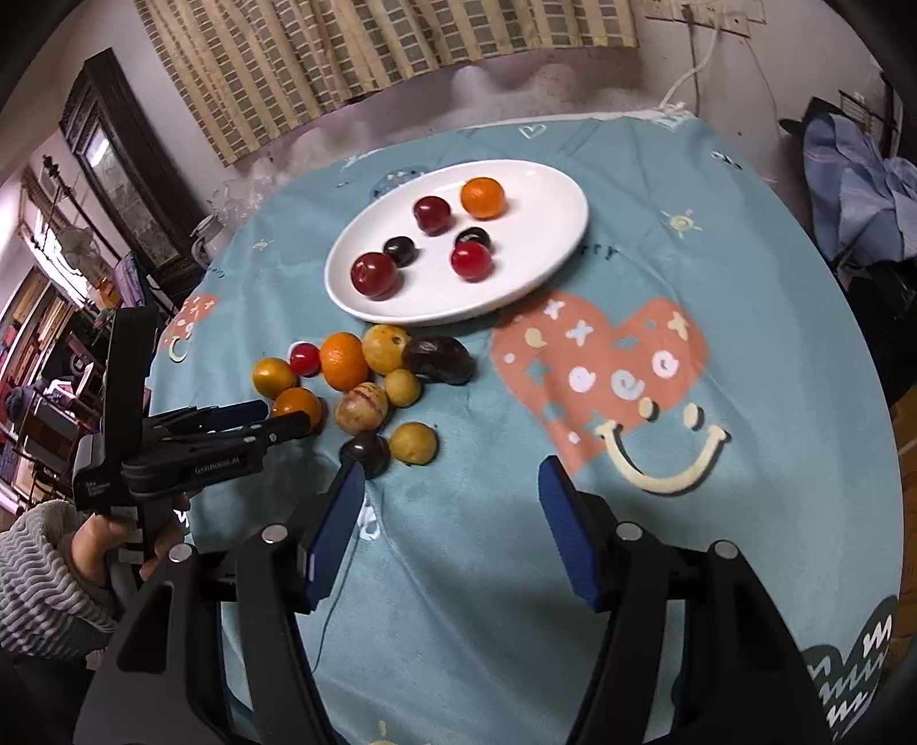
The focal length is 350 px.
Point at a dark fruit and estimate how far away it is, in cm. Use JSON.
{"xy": [434, 358], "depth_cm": 22.3}
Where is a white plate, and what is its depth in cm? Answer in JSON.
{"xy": [539, 231], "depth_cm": 29.9}
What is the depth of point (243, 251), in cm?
52.5
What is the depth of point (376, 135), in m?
0.969
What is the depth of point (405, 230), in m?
0.370
